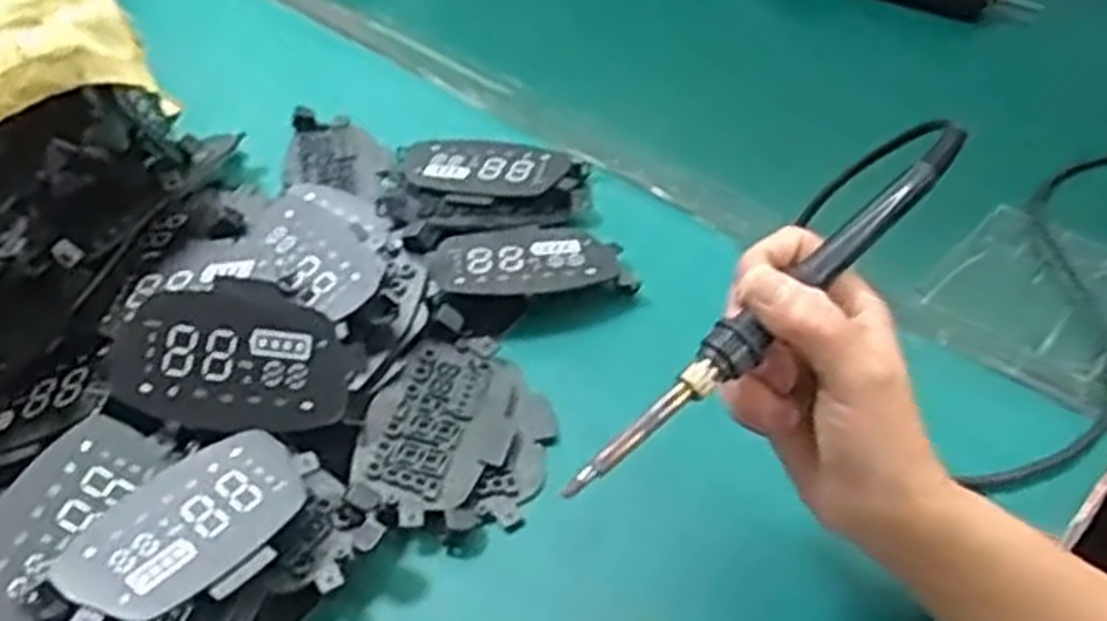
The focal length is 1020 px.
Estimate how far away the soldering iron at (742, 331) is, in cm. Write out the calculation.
Opposite edges: (946, 120), (574, 494)
Actual span across the view ≈ 19.6 cm
Apparent span = √((946 − 574)² + (494 − 120)²) = 528 px
Depth = focal length × actual span / apparent span = 1020 × 19.6 / 528 = 37.9 cm
